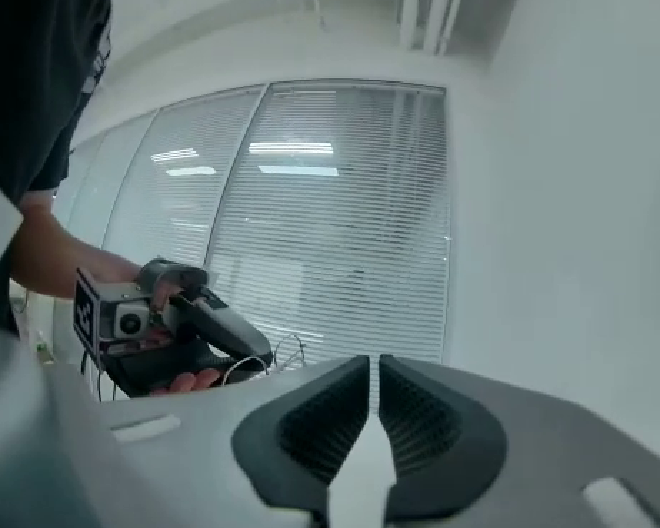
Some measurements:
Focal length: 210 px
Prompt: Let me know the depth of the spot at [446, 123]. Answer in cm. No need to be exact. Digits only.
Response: 77

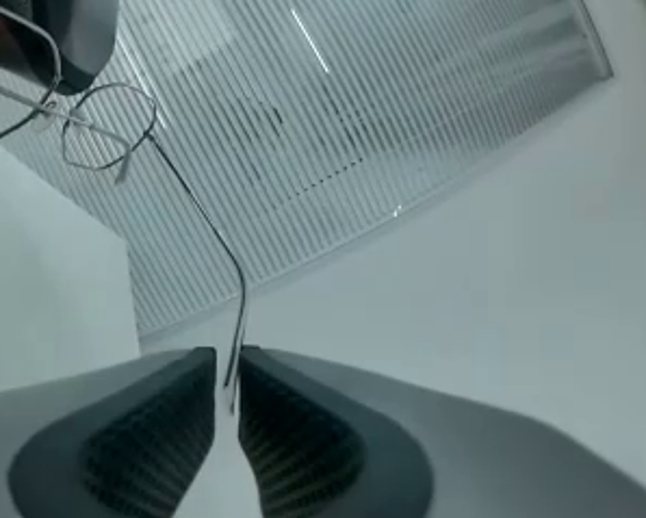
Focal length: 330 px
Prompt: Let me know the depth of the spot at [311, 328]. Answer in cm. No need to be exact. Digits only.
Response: 72

